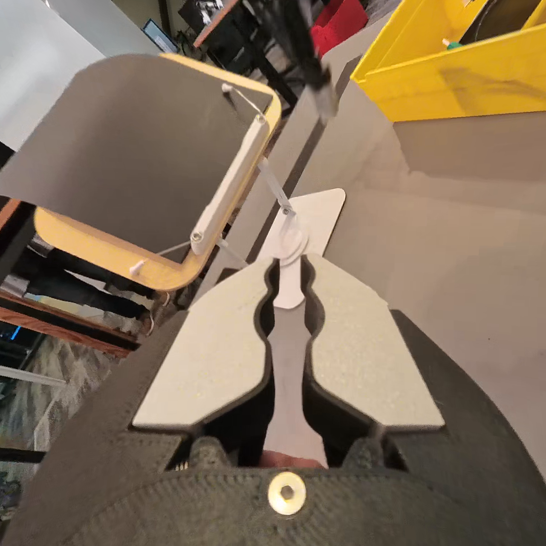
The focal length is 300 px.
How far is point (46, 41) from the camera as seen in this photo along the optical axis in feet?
12.518

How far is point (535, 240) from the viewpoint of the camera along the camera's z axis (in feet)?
0.890

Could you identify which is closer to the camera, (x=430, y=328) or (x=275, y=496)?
(x=275, y=496)

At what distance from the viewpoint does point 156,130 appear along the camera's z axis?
1.470 ft

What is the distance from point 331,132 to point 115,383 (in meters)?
0.670

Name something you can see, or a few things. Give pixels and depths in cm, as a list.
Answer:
- yellow bin [476,77]: 33.7 cm
- grey table [495,273]: 28.2 cm
- yellow-framed tablet [147,172]: 42.5 cm

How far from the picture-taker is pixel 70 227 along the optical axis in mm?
410

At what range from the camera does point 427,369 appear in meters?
0.072

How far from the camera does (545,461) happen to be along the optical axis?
0.199m

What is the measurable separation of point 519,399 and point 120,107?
0.592 meters

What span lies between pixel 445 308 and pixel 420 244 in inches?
3.57

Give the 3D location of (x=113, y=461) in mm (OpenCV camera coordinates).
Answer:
(-30, 36, 57)

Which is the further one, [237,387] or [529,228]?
[529,228]

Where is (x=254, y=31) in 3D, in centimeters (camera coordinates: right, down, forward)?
(-14.6, -208.5, 273.0)

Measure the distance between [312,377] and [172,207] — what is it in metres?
0.378

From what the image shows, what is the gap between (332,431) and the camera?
6.8cm

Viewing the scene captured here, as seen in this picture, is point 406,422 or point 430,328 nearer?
point 406,422

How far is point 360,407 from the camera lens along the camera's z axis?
0.209 feet
